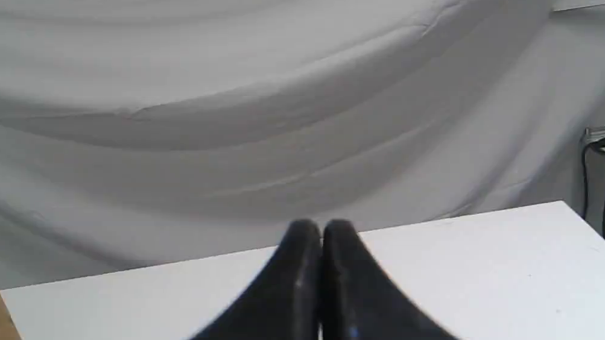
Q: Give me the range from the camera to the point at (304, 172). I need it in cm. A rough figure will do.
A: 116
Q: Between the point at (322, 74) and the point at (441, 69), how far is it (cm)? A rough figure will do.
A: 24
Q: What is the depth value of the point at (322, 74) (cm)? A rough figure will do.
A: 102
Q: What's the spatial distance between the point at (304, 172) and the point at (520, 184) (cm)? A rough figure will do.
A: 47
